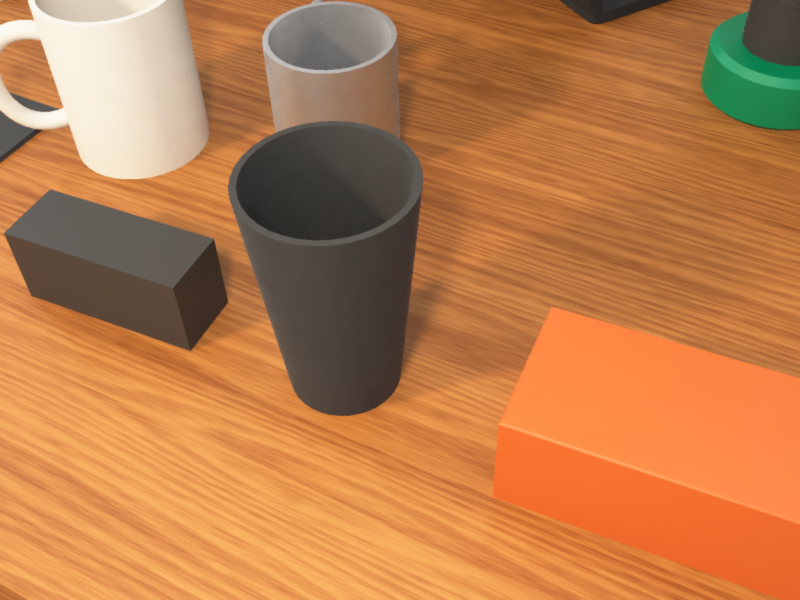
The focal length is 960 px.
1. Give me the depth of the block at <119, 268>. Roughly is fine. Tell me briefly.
About 435mm from the camera.
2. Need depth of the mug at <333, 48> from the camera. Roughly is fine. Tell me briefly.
Somewhere near 545mm.
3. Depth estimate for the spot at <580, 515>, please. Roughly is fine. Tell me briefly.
About 380mm.
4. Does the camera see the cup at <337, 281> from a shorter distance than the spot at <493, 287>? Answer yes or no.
yes
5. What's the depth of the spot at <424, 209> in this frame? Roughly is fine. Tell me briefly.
523mm.
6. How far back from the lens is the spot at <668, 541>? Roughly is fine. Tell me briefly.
Roughly 367mm.
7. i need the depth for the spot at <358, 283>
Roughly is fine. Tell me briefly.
I'd estimate 358mm.
